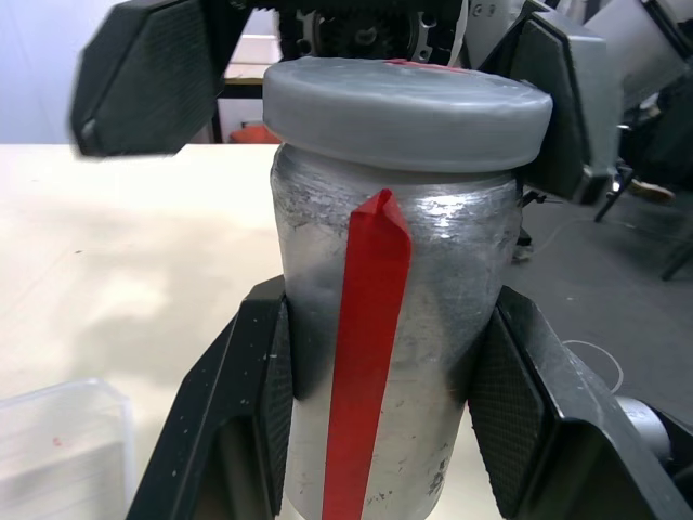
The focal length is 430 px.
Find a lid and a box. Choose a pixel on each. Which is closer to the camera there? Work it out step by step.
Lid: pixel (406, 108), depth: about 5.6 cm
Box: pixel (60, 449), depth: about 23.5 cm
Depths: 5.6 < 23.5
Answer: lid
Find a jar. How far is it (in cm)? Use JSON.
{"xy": [384, 359], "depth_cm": 7.0}
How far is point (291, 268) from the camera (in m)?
0.074
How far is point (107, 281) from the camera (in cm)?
36.1
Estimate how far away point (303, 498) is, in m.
0.097
